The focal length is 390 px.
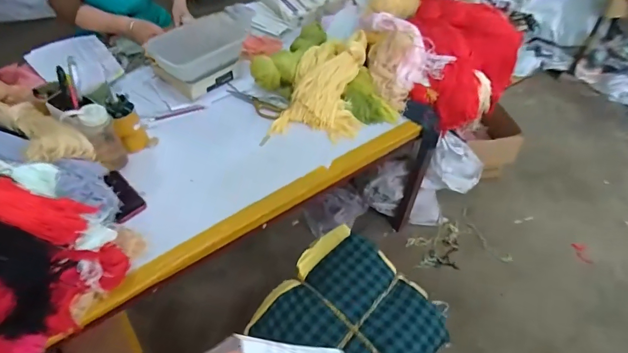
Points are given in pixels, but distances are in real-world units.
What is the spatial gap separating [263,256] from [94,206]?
86.3 centimetres

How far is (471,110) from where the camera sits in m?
1.067

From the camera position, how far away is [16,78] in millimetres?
1218

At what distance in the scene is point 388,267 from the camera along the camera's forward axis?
1.025 m

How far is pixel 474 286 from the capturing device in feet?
4.670

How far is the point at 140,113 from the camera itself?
1.100 meters

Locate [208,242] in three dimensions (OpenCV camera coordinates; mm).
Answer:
(-236, 148, 868)

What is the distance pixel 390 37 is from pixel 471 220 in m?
0.887

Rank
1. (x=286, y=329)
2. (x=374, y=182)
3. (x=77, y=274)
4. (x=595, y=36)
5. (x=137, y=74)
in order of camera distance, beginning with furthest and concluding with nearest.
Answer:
1. (x=595, y=36)
2. (x=374, y=182)
3. (x=137, y=74)
4. (x=286, y=329)
5. (x=77, y=274)

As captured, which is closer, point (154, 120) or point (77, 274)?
point (77, 274)

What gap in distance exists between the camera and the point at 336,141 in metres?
1.097

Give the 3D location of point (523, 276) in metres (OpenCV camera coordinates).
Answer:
(0.756, 0.360, 1.389)

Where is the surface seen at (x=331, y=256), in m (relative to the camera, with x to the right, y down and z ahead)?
(0.048, 0.217, 1.048)

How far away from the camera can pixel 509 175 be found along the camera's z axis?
5.312ft

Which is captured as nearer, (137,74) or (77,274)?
(77,274)

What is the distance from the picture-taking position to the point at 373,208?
5.134ft

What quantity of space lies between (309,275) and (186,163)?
0.445 metres

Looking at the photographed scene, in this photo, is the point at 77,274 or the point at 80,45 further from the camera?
the point at 80,45

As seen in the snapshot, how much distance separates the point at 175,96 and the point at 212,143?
0.227 meters

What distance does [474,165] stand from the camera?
1.497m

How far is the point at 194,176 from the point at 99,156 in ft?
0.772

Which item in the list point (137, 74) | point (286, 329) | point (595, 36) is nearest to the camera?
point (286, 329)

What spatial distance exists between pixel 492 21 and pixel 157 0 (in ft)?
4.113
